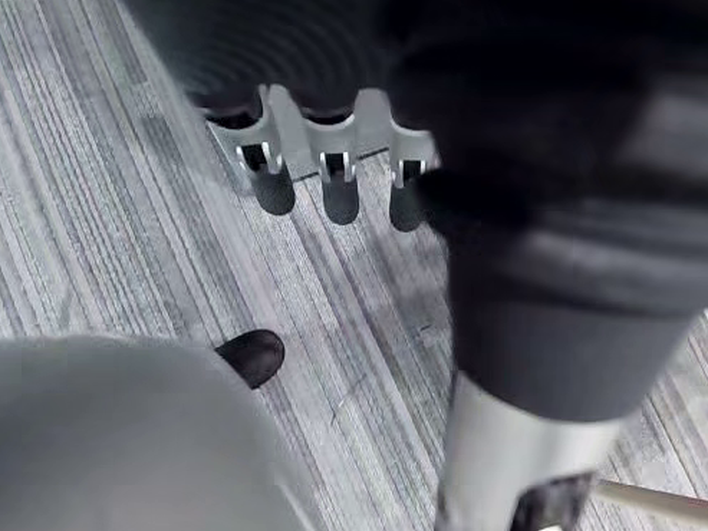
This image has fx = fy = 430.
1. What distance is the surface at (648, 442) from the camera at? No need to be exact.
Estimated at 61 cm.
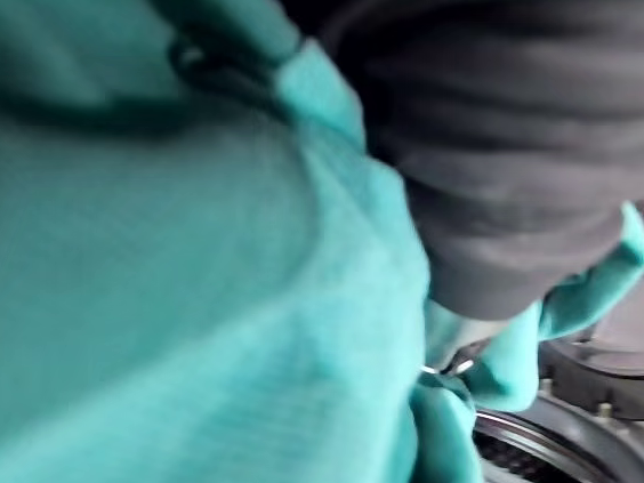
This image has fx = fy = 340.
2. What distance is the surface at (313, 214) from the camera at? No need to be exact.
Estimated at 5 cm.
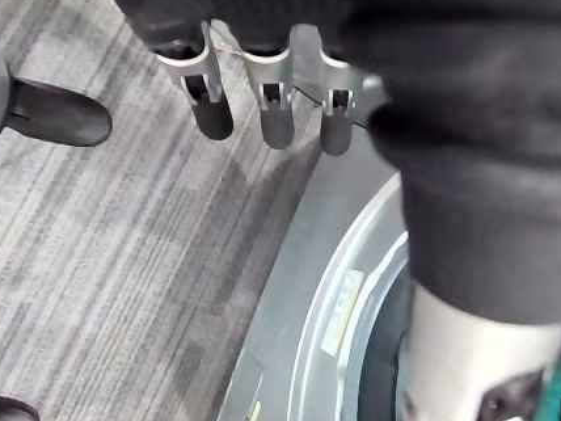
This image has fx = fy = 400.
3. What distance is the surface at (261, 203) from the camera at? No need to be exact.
Estimated at 64 cm.
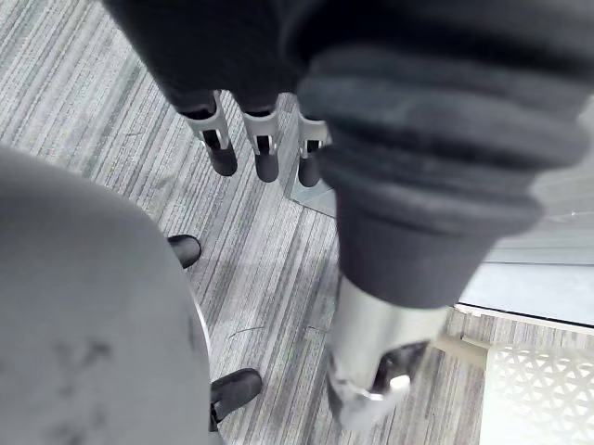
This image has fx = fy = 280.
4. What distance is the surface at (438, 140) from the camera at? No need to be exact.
Estimated at 5 cm.
